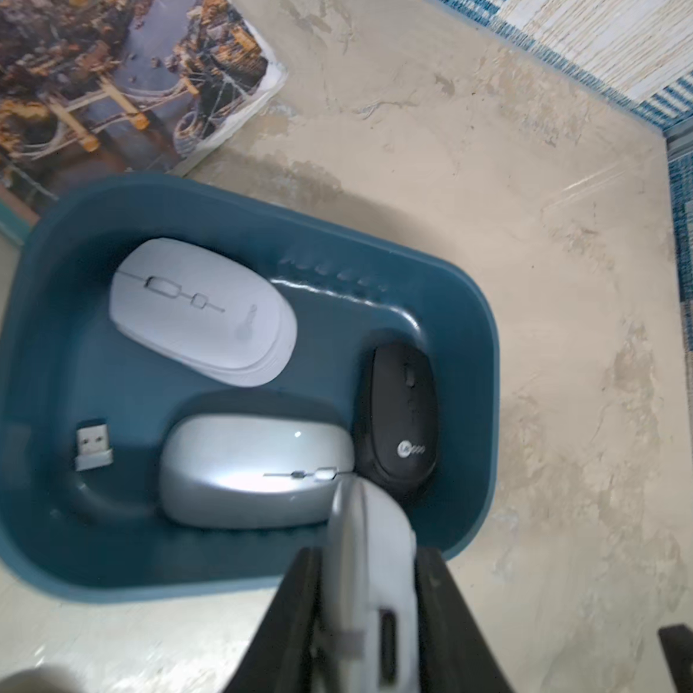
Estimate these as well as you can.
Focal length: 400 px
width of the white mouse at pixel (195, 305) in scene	5.7 centimetres.
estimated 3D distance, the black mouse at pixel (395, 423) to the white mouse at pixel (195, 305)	13.5 centimetres.
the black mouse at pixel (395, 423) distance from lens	25.5 centimetres.
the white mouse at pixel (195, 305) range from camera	20.1 centimetres.
